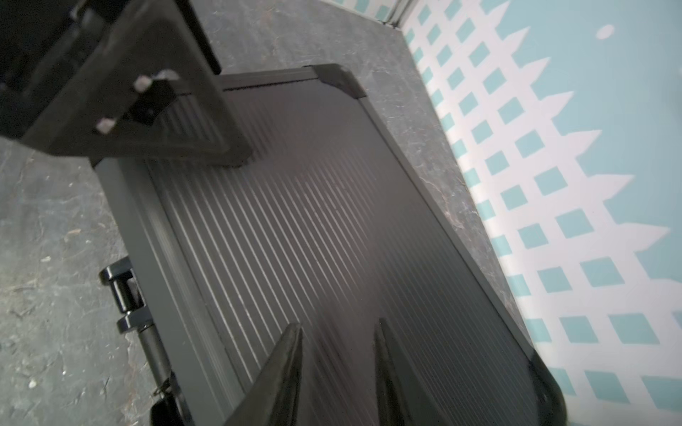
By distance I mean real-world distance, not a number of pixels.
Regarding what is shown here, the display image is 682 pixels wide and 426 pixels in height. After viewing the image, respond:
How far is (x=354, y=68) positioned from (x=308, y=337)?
406mm

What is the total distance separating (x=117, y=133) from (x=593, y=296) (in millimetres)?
486

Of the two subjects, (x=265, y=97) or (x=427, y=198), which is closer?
(x=265, y=97)

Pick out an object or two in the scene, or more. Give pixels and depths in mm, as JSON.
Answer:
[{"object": "lid", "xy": [313, 203], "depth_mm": 160}]

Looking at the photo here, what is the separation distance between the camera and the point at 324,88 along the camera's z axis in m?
0.210

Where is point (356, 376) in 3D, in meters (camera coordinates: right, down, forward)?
(0.012, 0.086, 0.130)

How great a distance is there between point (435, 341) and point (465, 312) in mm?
37

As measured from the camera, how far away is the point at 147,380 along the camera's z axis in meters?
0.165

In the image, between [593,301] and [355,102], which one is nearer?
[355,102]

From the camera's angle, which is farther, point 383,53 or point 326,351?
point 383,53

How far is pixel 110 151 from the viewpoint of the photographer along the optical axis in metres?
0.094

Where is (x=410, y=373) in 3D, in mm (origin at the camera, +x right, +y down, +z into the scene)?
(21, 43, 66)

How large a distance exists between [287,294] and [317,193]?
65 mm

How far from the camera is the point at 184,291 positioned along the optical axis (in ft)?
0.359

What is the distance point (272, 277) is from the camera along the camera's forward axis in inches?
5.08

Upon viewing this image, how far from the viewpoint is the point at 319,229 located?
6.03 inches

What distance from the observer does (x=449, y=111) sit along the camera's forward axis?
47.7cm

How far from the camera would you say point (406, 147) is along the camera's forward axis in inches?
15.07
